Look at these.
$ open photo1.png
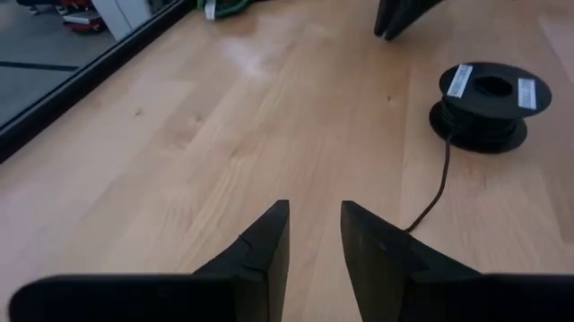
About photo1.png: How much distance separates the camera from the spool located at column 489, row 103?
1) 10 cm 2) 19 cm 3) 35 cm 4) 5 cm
2
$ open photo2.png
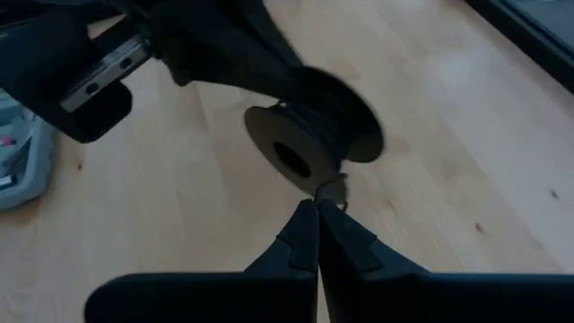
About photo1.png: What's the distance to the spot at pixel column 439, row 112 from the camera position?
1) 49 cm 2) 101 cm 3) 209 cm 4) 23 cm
4
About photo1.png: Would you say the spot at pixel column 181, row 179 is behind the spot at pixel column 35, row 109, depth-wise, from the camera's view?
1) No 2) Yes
1
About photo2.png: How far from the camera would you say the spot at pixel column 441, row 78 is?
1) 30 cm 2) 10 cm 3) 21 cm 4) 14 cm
1
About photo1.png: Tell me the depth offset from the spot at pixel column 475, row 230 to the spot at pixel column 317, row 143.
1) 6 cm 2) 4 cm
1
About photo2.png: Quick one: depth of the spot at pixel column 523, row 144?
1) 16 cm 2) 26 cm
2
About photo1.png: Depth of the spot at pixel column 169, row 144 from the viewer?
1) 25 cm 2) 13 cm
1
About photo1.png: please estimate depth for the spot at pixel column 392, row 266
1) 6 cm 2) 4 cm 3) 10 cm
1
